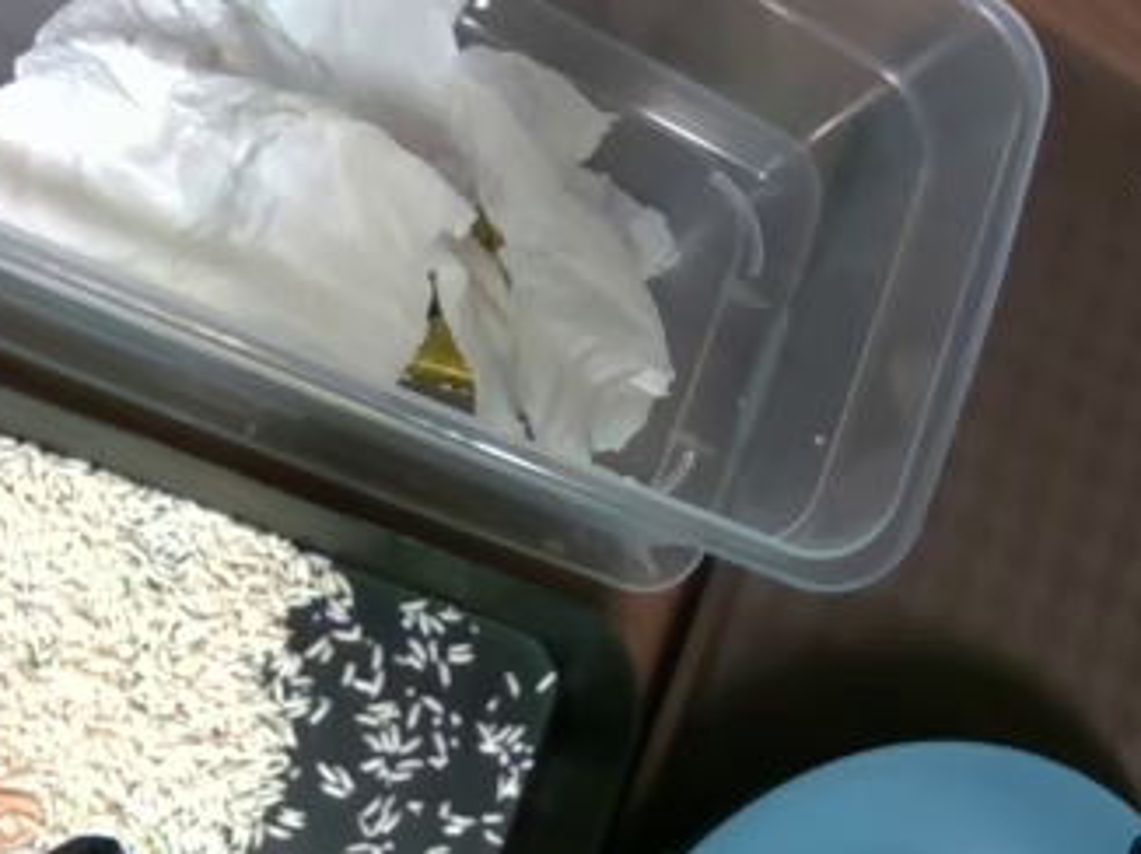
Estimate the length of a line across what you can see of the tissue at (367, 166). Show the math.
Physical size ~ 13.8 cm
Edges: (49, 19), (650, 297)
Size in the image = sqrt((650 - 49)**2 + (297 - 19)**2) = 662 px
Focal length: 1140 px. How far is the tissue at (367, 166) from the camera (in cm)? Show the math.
Depth = focal length * physical size / size in the image = 1140 * 13.8 / 662 = 23.8 cm
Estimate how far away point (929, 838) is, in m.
0.313
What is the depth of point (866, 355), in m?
0.252
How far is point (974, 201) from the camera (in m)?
0.239
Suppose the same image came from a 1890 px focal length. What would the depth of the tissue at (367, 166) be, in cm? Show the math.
Depth = focal length * physical size / size in the image = 1890 * 13.8 / 662 = 39.4 cm
